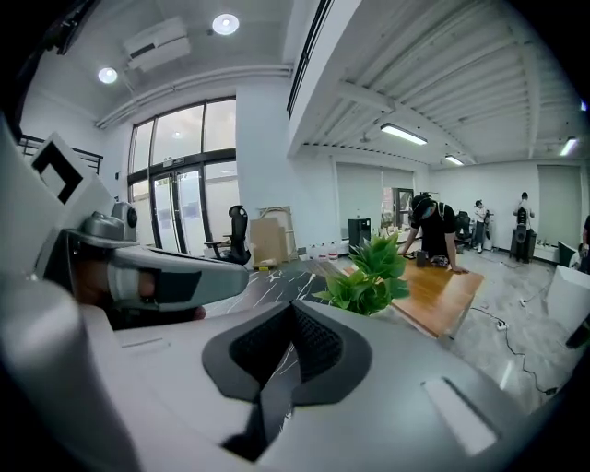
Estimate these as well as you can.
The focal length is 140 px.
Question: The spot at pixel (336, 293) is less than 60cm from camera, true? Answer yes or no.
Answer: yes

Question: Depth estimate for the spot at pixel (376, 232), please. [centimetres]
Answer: 403cm

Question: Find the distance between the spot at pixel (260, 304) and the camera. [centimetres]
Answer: 52cm

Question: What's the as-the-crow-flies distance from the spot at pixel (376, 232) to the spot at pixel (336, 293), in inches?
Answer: 175in

